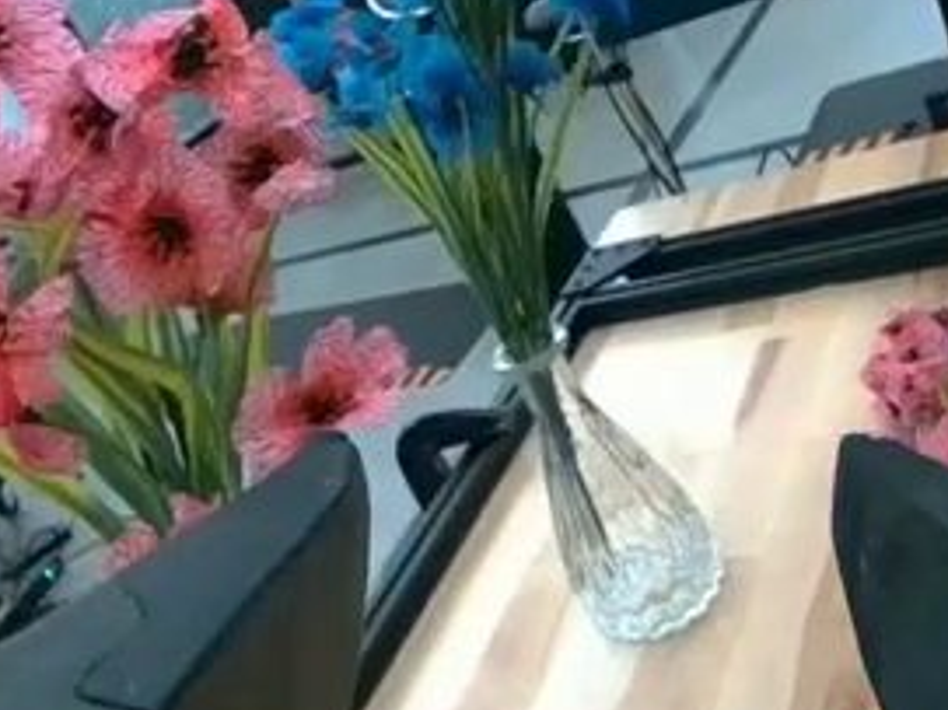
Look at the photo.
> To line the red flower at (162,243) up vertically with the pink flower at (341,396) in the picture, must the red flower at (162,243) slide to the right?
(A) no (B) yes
B
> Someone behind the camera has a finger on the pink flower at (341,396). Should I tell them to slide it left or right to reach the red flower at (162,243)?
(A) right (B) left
B
